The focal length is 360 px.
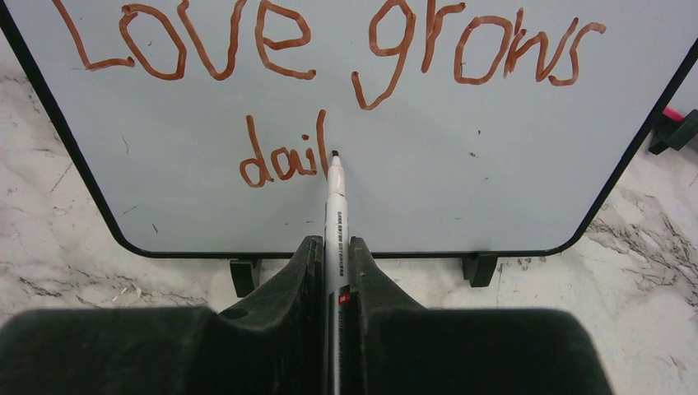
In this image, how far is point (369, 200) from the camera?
8.11 inches

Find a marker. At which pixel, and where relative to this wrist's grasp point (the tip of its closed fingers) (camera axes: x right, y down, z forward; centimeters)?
(335, 206), offset (-0.2, -1.6, 0.3)

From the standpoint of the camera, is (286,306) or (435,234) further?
(435,234)

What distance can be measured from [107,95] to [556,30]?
199 mm

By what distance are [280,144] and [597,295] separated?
26.1 centimetres

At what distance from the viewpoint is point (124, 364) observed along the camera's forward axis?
0.030 metres

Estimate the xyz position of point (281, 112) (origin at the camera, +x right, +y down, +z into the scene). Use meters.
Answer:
(-0.033, -0.041, 0.168)

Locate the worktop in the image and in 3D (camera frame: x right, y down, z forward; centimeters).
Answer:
[50, 248], at (-20.8, 3.3, 24.3)

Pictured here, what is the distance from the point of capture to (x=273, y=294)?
86 millimetres

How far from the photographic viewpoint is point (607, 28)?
14.9cm

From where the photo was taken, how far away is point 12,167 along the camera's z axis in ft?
0.835

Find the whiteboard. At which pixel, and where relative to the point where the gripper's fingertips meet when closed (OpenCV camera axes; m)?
(494, 164), offset (0.082, -0.038, 0.043)

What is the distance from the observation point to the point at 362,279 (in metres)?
0.096

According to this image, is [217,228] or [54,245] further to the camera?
[54,245]

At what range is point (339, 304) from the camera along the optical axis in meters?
0.116

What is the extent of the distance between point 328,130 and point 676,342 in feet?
1.002

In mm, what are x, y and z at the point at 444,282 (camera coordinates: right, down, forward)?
(68, 61, 261)

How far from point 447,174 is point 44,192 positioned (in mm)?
278

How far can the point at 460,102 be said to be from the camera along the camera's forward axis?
0.553 ft

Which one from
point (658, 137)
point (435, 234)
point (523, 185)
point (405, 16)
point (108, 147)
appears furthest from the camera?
point (658, 137)
